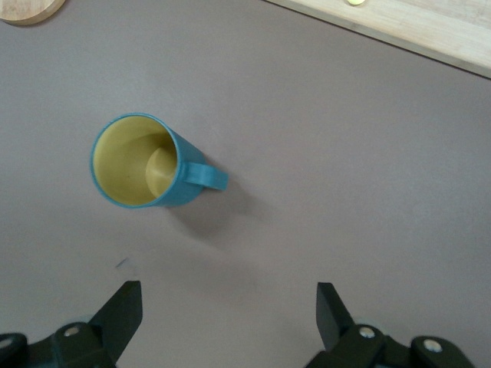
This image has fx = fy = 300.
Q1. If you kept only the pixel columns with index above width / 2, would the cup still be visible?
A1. no

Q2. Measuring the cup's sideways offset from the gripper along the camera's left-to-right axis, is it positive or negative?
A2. negative

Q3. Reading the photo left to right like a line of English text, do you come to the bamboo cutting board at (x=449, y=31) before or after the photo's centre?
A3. after

